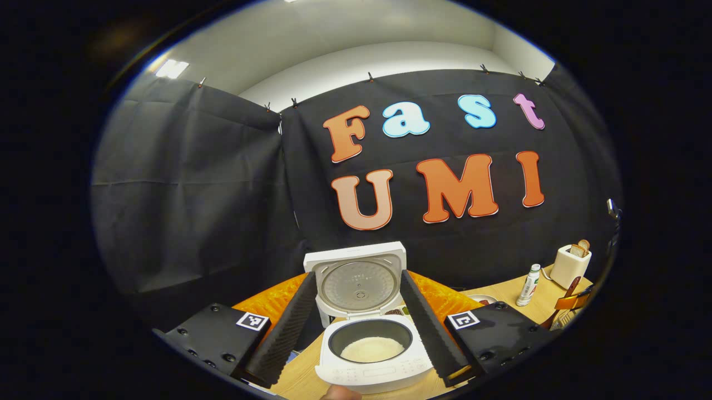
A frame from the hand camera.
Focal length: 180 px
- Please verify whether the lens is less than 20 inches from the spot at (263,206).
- No
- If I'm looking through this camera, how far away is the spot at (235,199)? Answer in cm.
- Estimated at 65 centimetres.
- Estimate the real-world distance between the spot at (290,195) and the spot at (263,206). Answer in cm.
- Just about 26 centimetres.
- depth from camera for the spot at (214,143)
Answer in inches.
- Somewhere near 23 inches.
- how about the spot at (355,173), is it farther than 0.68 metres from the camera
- Yes
